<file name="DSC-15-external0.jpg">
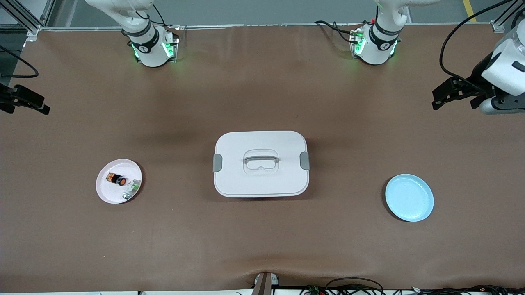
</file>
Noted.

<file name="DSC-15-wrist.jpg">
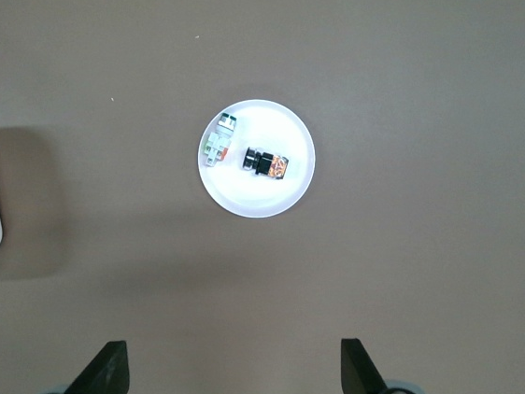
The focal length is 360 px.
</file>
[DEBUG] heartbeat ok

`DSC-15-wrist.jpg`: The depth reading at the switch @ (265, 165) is 56 cm.
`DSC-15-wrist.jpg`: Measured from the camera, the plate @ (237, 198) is 59 cm away.
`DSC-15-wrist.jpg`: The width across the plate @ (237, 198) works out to 19 cm.
